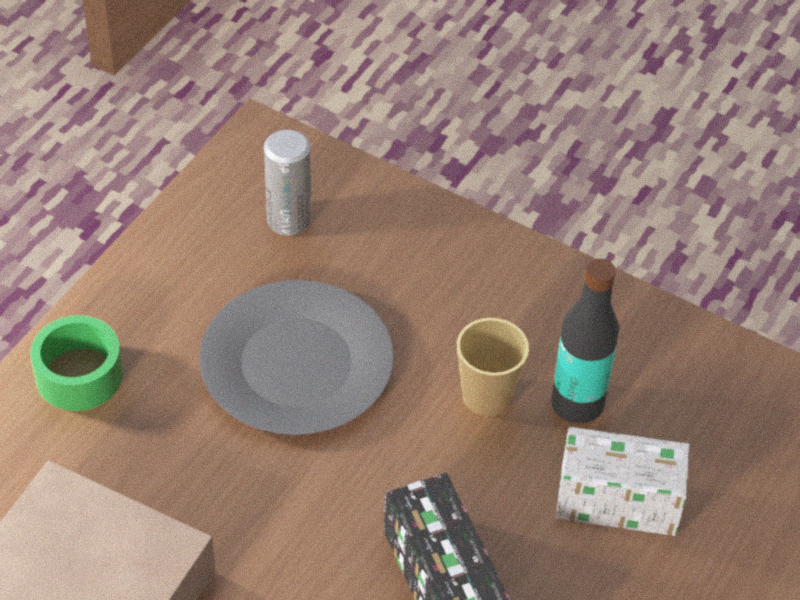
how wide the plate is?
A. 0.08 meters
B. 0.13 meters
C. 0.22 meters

C

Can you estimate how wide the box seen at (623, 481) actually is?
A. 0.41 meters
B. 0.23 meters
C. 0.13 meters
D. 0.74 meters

C

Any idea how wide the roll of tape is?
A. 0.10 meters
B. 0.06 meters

A

